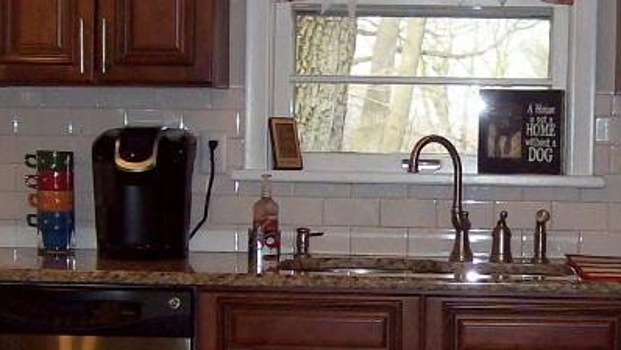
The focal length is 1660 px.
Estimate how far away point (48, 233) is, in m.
4.421
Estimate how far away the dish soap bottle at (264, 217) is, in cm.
404.3
